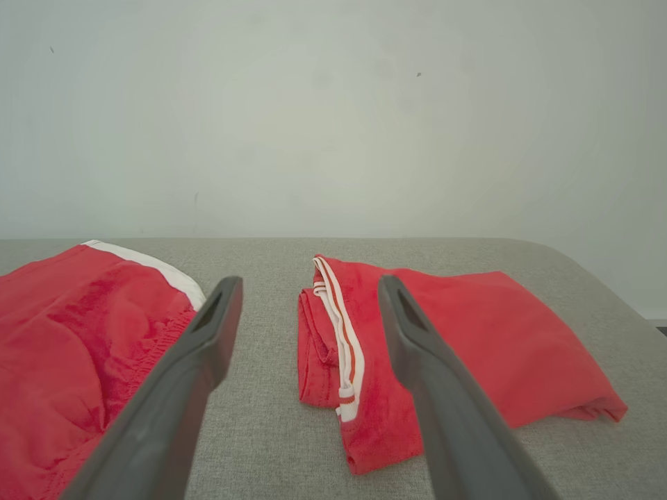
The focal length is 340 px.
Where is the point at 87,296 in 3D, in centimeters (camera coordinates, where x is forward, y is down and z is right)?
(28.1, 4.0, -21.3)

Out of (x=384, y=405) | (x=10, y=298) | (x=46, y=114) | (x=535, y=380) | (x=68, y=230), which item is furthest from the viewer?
(x=68, y=230)

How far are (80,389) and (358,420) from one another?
177 millimetres

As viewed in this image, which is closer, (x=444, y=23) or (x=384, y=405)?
(x=384, y=405)

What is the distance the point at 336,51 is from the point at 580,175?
465mm

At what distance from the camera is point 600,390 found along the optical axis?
227 millimetres

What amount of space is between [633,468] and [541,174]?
498 millimetres

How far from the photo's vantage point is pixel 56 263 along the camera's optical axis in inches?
14.35

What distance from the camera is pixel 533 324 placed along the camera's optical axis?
27.1cm

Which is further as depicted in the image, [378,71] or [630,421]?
[378,71]

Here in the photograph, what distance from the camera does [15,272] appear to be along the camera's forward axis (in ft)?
1.125

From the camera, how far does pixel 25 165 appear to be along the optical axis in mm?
558

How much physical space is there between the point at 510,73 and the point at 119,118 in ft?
2.030

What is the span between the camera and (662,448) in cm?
22.3

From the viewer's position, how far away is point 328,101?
531 millimetres

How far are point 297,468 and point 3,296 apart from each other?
325 millimetres

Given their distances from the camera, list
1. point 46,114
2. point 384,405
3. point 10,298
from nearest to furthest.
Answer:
point 384,405 < point 10,298 < point 46,114

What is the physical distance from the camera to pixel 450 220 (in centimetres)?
63.3

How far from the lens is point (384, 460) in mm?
190

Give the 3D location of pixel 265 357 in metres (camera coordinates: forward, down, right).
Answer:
(0.261, 0.083, -0.053)

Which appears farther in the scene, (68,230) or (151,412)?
(68,230)

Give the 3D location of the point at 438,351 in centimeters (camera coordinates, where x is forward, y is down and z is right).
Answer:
(7.4, 2.2, 2.3)

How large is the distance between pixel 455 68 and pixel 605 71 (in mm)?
235
